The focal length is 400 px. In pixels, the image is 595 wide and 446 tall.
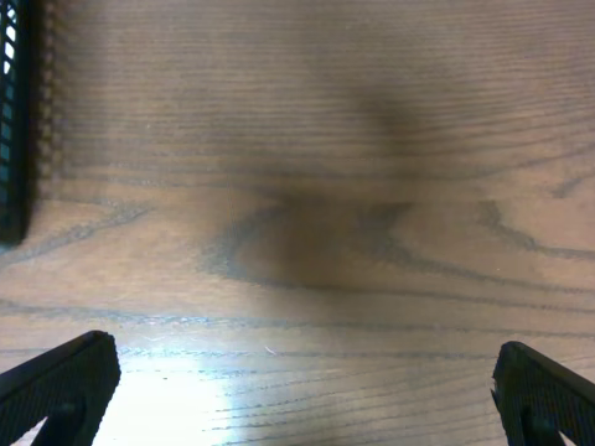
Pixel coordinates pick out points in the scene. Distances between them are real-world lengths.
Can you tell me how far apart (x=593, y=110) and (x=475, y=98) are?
8.5cm

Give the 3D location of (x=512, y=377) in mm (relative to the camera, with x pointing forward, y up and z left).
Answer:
(86, -34, -47)

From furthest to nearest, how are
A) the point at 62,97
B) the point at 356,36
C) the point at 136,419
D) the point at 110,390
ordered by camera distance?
the point at 356,36 → the point at 62,97 → the point at 136,419 → the point at 110,390

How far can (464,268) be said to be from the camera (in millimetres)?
246

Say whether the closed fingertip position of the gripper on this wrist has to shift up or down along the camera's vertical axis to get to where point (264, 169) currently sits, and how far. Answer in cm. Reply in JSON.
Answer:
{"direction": "up", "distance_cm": 6.8}

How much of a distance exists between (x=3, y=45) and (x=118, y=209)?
0.109m

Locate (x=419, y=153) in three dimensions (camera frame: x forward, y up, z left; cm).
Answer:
(25.9, 4.5, -7.9)

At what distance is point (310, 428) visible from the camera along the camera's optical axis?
0.733 ft

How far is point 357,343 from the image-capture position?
234mm

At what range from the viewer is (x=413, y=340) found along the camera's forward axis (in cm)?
23.6

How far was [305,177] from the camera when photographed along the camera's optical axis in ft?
0.824

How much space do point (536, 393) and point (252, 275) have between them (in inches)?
6.91

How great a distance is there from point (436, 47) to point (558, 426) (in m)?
0.263

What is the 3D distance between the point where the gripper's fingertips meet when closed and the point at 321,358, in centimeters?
14.3

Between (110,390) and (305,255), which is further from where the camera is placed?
(305,255)

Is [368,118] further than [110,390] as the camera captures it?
Yes

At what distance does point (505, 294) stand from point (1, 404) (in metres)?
0.251

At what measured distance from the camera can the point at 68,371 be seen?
81mm

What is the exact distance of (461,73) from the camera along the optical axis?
0.895 ft

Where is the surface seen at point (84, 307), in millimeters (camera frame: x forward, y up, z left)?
(228, -48, 120)

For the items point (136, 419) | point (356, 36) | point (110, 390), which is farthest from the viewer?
point (356, 36)

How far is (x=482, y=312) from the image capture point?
0.792ft

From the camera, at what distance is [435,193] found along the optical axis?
255mm

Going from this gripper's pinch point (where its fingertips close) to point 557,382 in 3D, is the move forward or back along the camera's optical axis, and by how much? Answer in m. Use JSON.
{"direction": "back", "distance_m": 0.022}

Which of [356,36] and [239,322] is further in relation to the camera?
[356,36]

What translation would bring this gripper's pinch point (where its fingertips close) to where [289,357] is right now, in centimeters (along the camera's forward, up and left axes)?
(13.5, -4.2, 0.6)

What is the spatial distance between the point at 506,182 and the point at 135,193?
234mm
